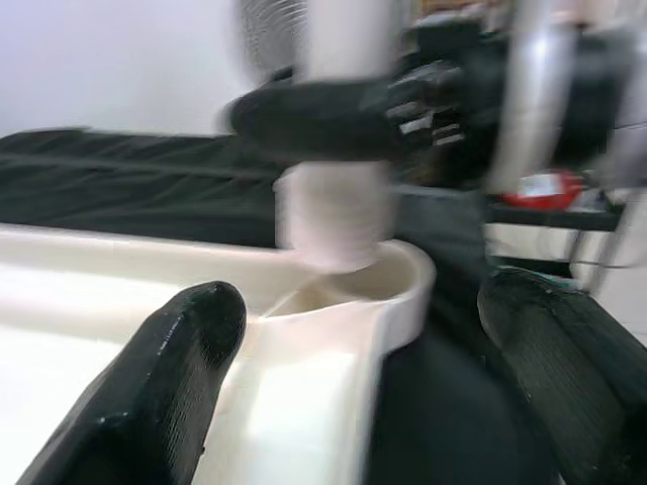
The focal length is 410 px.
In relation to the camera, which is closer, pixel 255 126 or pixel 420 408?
pixel 255 126

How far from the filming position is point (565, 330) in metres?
0.070

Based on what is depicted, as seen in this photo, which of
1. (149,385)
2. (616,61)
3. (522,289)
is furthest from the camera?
(616,61)

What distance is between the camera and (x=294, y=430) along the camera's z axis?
0.179 metres

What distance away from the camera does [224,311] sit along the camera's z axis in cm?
9.2

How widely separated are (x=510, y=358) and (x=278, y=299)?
16.0 centimetres

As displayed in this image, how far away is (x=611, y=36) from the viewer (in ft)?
0.396

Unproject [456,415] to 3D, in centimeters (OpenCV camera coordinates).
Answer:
(6.2, 8.5, 19.9)

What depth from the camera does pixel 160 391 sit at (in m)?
0.061

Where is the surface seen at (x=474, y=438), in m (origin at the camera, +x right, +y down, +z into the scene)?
(0.068, 0.092, 0.190)

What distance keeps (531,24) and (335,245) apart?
104mm

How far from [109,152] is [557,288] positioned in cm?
49.2

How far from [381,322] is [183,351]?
148 mm

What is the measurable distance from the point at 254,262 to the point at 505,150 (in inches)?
5.62

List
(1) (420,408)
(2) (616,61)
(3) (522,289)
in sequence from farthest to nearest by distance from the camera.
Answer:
(1) (420,408) → (2) (616,61) → (3) (522,289)

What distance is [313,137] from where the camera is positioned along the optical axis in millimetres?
124

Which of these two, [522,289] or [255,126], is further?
[255,126]

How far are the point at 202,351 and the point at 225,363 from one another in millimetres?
16

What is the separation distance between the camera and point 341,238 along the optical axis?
0.175m

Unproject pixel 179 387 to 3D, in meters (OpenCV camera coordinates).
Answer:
(-0.024, 0.023, 0.065)

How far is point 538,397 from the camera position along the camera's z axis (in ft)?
0.256

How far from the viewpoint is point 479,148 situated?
131 mm

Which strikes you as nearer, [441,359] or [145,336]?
[145,336]
